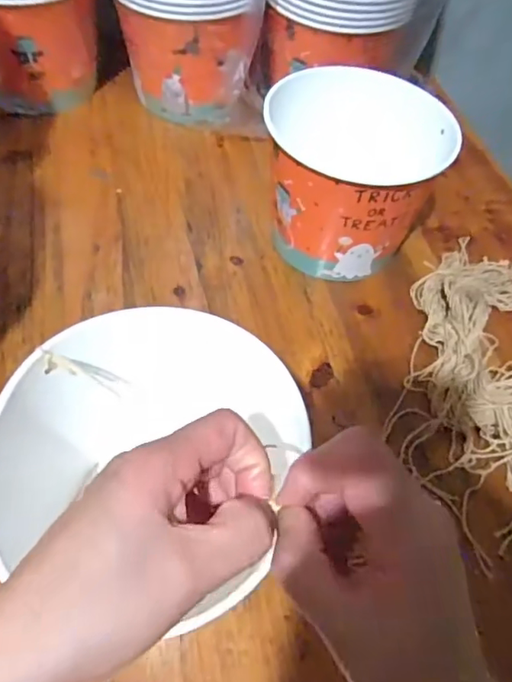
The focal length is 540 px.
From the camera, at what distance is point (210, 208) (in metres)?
0.569

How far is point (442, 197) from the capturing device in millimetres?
595

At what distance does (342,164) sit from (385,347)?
163 mm

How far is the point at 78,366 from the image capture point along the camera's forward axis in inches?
12.04

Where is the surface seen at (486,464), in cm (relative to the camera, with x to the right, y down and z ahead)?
(17.4, 9.3, 41.7)

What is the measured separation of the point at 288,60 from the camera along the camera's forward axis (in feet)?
1.973

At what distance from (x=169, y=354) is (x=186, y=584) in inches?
5.74

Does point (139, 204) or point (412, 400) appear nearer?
point (412, 400)

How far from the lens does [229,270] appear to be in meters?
0.524

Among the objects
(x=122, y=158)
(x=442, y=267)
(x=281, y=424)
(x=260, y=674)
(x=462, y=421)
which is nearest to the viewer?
(x=281, y=424)

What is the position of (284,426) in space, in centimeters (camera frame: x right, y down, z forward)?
(1.5, 4.5, 29.2)

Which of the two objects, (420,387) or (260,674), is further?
(420,387)

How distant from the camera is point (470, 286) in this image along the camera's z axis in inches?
19.37

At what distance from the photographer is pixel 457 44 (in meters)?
0.949

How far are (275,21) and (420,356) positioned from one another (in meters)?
0.412

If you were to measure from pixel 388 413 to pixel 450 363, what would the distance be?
0.219 ft

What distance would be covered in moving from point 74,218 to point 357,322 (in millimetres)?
305

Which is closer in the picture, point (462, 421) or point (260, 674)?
point (260, 674)

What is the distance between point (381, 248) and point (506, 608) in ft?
0.955

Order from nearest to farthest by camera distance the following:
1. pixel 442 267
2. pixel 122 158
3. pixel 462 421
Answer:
pixel 462 421
pixel 442 267
pixel 122 158

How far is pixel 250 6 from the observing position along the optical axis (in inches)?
20.78

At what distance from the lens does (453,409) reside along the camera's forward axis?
41.8 cm

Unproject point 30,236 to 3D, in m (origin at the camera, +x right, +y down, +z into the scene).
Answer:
(-0.222, -0.103, 0.532)
